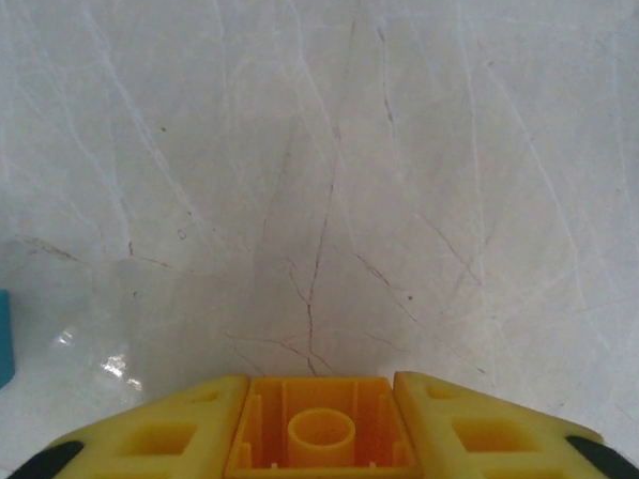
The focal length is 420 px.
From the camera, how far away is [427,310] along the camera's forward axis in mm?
101

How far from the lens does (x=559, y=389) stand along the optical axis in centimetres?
11.2

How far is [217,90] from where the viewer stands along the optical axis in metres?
0.09

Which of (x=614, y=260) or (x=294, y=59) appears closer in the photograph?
(x=294, y=59)

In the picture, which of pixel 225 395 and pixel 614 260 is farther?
pixel 614 260

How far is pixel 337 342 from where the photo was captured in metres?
0.10

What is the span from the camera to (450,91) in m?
0.09

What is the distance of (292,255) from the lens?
0.09m

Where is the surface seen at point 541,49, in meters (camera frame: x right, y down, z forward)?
(0.051, -0.044, 0.095)

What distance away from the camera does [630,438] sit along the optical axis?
119 mm

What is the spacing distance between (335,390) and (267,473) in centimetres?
2.7

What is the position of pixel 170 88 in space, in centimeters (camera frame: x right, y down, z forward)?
(-3.0, -3.0, 8.3)

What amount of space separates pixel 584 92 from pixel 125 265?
4.40 inches

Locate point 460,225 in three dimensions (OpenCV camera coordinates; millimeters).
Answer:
(33, -3, 99)

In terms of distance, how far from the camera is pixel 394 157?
0.09 metres

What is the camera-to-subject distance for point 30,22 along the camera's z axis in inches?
3.02

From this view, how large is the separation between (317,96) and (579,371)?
9.9cm

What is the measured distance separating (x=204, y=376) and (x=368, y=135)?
6.5 centimetres

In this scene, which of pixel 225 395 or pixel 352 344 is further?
pixel 352 344

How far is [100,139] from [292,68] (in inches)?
1.62
